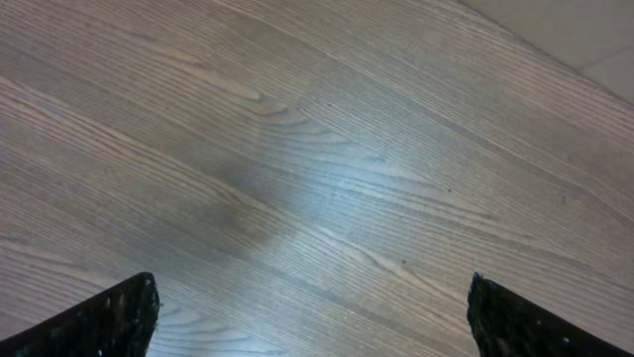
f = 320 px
Q1. How far are the surface at (71, 28) and the surface at (217, 322) from each other (metres)? Tell me briefly.
A1. I'd say 0.401 m.

Q2. what's the real distance the surface at (576, 149) to the surface at (61, 191)
Measure in metres. Tell me briefly.
A2. Around 0.704 m.

Q3. Tell me the distance between the camera and the surface at (254, 60). Measure in metres. Tell me briefly.
A3. I'd say 0.415 m.

Q4. Would you say the surface at (71, 28) sits under 0.6 m away from the camera? Reply YES or NO.
A4. YES

Q5. What is the depth value of the surface at (217, 322) (metres)? Tell me briefly.
A5. Around 0.403 m.

Q6. Is the surface at (576, 149) less than 0.3 m away from where the picture was taken? Reply YES or NO.
A6. NO

Q7. Taking depth into account, what's the distance between the surface at (214, 280) and the surface at (254, 60) (metres)? Tell me briefly.
A7. Estimated: 0.283 m.

